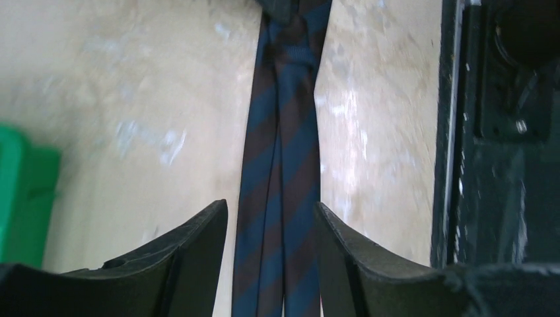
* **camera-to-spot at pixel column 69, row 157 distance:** 24 cm
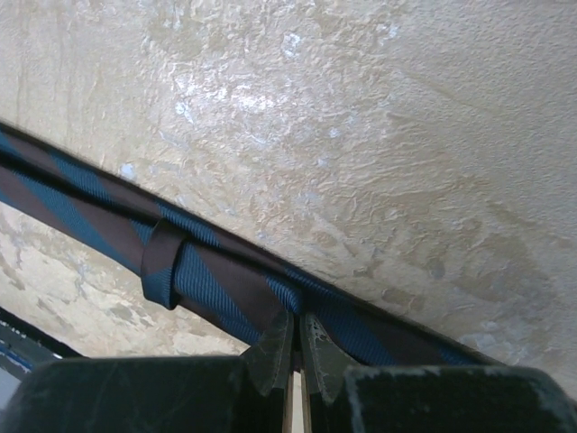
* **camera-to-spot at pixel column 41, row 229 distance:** 24 cm
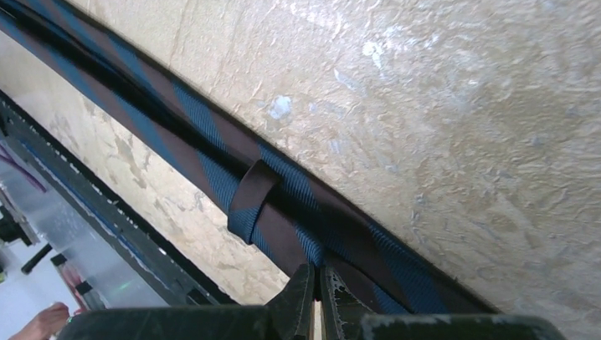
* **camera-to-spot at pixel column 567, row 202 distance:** 9 cm
